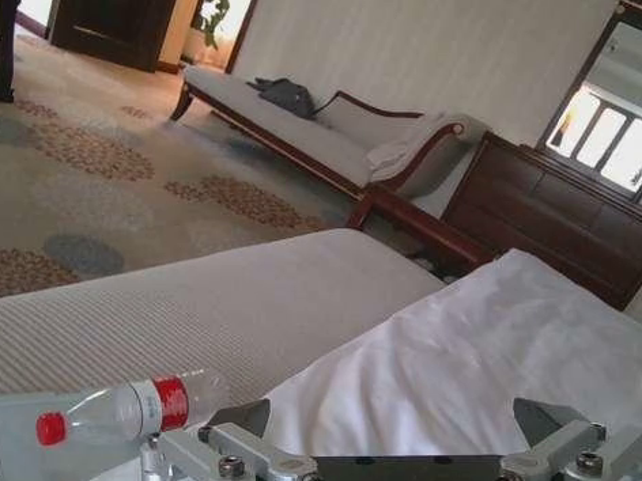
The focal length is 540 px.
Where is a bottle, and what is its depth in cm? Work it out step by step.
Pixel: (127, 412)
Endpoints: (38, 433), (227, 388)
Size in pixels = √((227 - 38)² + (433 - 388)²) = 194 px
True size ≈ 21.1 cm
Distance from the camera = focal length × true size / size in pixels = 540 × 21.1 / 194 = 58.7 cm
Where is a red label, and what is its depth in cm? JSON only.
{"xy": [169, 387], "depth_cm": 62.3}
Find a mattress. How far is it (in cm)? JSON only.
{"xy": [255, 313], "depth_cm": 99.8}
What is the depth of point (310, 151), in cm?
320.3
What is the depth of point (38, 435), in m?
0.542
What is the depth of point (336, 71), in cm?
385.3
